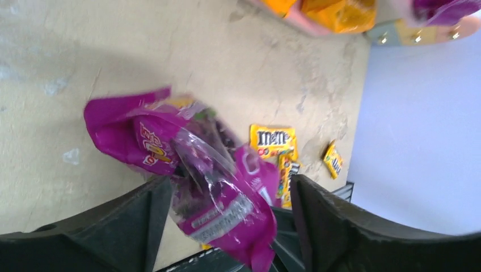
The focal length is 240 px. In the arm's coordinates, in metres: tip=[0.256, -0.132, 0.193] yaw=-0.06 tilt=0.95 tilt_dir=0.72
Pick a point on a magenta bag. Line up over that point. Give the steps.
Magenta bag: at (159, 131)
Going straight down, the gripper lands at: (205, 169)
Error right in the image ≈ -0.019 m
Error up in the image ≈ 0.025 m
Image right, in the arm's axes = (cos(yaw), sin(yaw)) = (cos(-0.06), sin(-0.06)) = (0.998, -0.060)
Image up, in the arm's axes = (-sin(yaw), cos(yaw)) = (0.060, 0.998)
Move = error right × image right + error up × image up = -0.019 × (0.998, -0.060) + 0.025 × (0.060, 0.998) = (-0.017, 0.026) m
Target = tip + move = (0.256, -0.132) + (-0.017, 0.026) = (0.239, -0.106) m
Distance to move = √((-0.017)² + 0.026²) = 0.031 m
Already lined up (within 0.02 m)? 0.031 ≥ 0.02, so no
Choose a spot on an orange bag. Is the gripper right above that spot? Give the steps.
Orange bag: at (346, 16)
Going straight down, the gripper lands at: (205, 169)
Error right in the image ≈ 0.347 m
Error up in the image ≈ 0.171 m
Image right, in the arm's axes = (cos(yaw), sin(yaw)) = (cos(-0.06), sin(-0.06)) = (0.998, -0.060)
Image up, in the arm's axes = (-sin(yaw), cos(yaw)) = (0.060, 0.998)
Move = error right × image right + error up × image up = 0.347 × (0.998, -0.060) + 0.171 × (0.060, 0.998) = (0.357, 0.150) m
Target = tip + move = (0.256, -0.132) + (0.357, 0.150) = (0.613, 0.018) m
Distance to move = √(0.357² + 0.150²) = 0.387 m
Lined up (within 0.02 m)? 0.387 ≥ 0.02, so no
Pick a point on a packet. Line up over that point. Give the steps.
Packet: at (273, 140)
Going straight down, the gripper lands at: (205, 169)
Error right in the image ≈ 0.251 m
Error up in the image ≈ -0.043 m (as if seen from straight overhead; perspective puts the point's pixel above the landing spot)
Image right, in the arm's axes = (cos(yaw), sin(yaw)) = (cos(-0.06), sin(-0.06)) = (0.998, -0.060)
Image up, in the arm's axes = (-sin(yaw), cos(yaw)) = (0.060, 0.998)
Move = error right × image right + error up × image up = 0.251 × (0.998, -0.060) + (-0.043) × (0.060, 0.998) = (0.248, -0.058) m
Target = tip + move = (0.256, -0.132) + (0.248, -0.058) = (0.504, -0.190) m
Distance to move = √(0.248² + (-0.058)²) = 0.255 m
Already lined up (within 0.02 m)? 0.255 ≥ 0.02, so no
